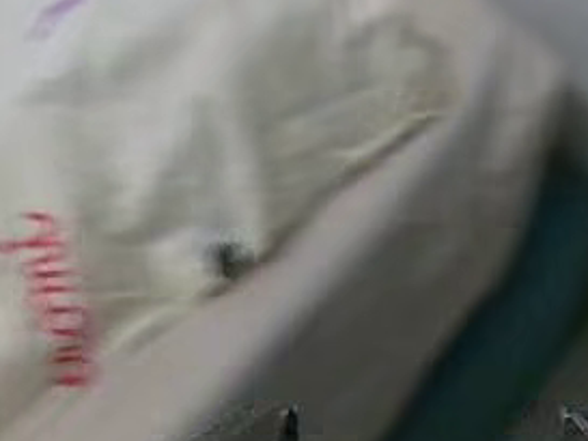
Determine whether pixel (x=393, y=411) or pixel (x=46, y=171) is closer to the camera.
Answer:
Pixel (x=46, y=171).
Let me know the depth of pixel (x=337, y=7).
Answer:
519 millimetres.
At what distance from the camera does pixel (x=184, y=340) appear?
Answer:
476 millimetres.
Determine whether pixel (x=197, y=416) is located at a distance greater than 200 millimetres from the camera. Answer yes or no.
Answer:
Yes.
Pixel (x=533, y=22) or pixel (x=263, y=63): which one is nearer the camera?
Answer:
Pixel (x=263, y=63).
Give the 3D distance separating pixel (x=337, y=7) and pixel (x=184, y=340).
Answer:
207 millimetres.
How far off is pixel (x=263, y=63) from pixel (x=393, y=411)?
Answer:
250 millimetres.
